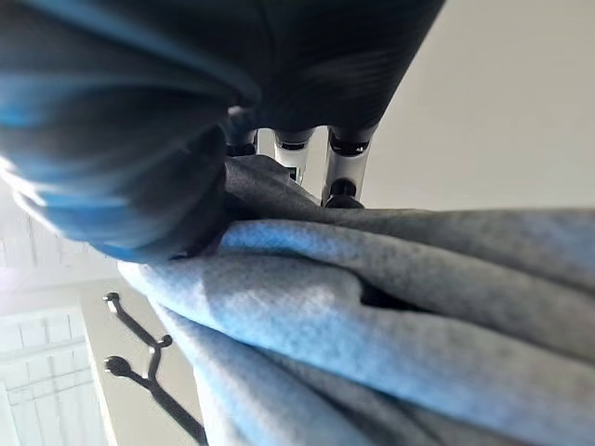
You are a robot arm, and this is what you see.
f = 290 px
Query: Which is the more faraway one, the point at (542, 172) or the point at (442, 242)?
Result: point at (542, 172)
Query: Which is the more faraway one, the point at (394, 89) or the point at (564, 308)?
Result: point at (394, 89)
Query: Which is the more faraway one, the point at (329, 64) or the point at (461, 131)?
Result: point at (461, 131)
Query: Tell me the distance from the viewpoint to the point at (219, 129). In millimeters, please.
Result: 65
Query: Tell me how far it is between the point at (219, 129) and the point at (394, 89). In millimeters, please.
Result: 46
